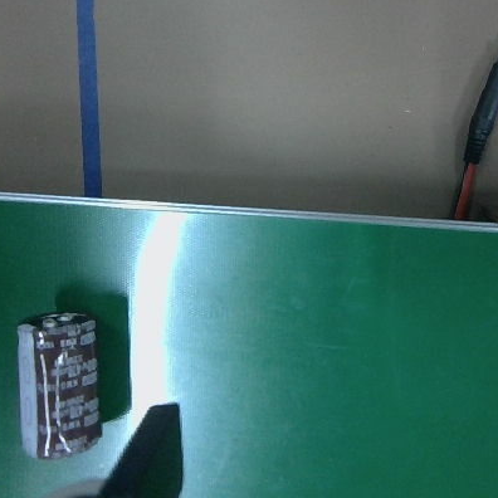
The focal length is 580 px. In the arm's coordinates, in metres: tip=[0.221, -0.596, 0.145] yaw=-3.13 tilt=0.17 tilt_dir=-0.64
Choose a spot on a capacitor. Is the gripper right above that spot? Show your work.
Capacitor: pixel (58, 362)
Going straight down, the gripper lands at: (366, 343)
Offset right in the image ≈ -0.125 m
Offset up in the image ≈ -0.007 m
Image right, in the arm's axes = (cos(yaw), sin(yaw)) = (cos(-3.13), sin(-3.13)) = (-1.000, -0.012)
Image up, in the arm's axes = (-sin(yaw), cos(yaw)) = (0.012, -1.000)
Move = offset right * image right + offset up * image up = -0.125 * (-1.000, -0.012) + (-0.007) * (0.012, -1.000) = (0.125, 0.009) m
Goal = tip + move = (0.221, -0.596) + (0.125, 0.009) = (0.346, -0.587) m
Length of the move = sqrt(0.125^2 + 0.009^2) = 0.125 m
Lined up (within 0.02 m)? 0.125 >= 0.02, so no
